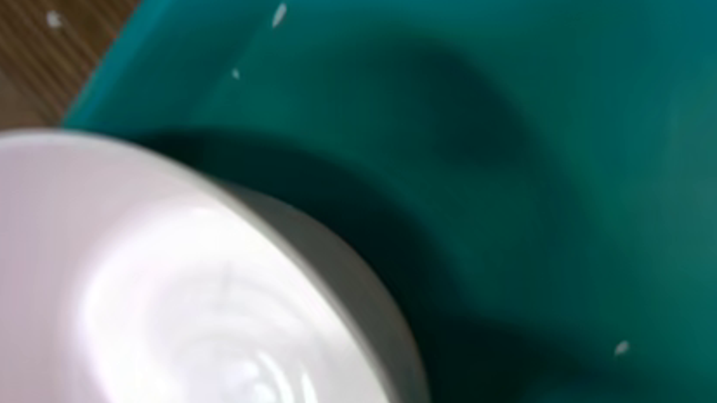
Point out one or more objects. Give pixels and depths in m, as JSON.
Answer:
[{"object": "bowl", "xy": [117, 344], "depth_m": 0.131}]

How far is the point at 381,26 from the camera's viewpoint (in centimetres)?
11.9

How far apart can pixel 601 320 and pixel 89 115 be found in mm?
116

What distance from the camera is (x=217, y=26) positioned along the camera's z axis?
0.126 metres

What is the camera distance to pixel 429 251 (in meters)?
0.120

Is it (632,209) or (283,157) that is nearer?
(632,209)

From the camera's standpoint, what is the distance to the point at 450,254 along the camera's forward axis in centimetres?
11.8

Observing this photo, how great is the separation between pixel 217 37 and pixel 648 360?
113 millimetres

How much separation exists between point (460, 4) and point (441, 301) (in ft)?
0.200

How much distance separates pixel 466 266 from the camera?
0.117 m

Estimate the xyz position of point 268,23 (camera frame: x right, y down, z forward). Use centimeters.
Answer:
(-1.9, -3.9, 12.8)

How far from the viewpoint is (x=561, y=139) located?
0.109m

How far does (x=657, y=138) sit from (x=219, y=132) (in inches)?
3.68

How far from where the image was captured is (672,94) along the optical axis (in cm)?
10.1

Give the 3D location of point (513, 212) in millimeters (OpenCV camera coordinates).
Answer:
(32, 2, 113)

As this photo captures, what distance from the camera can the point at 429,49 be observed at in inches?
4.57
